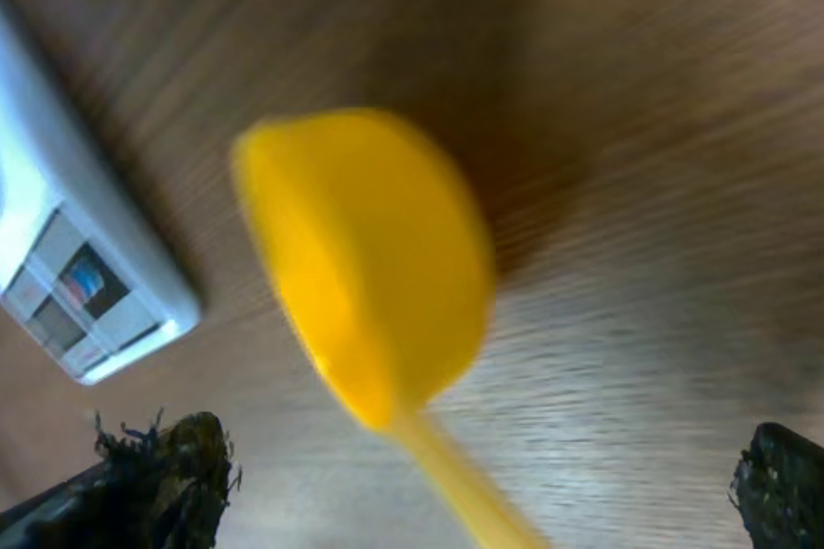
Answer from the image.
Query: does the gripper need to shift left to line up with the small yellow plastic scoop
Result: yep
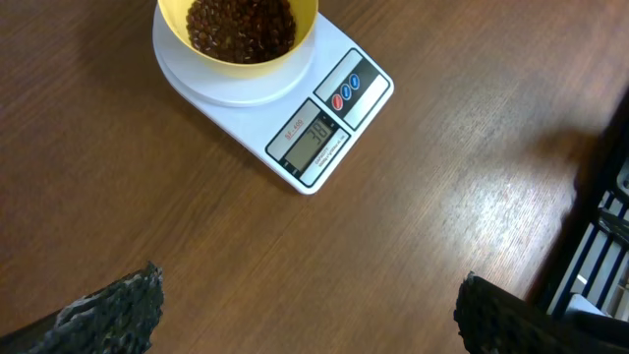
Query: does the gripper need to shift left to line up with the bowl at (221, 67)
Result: yep
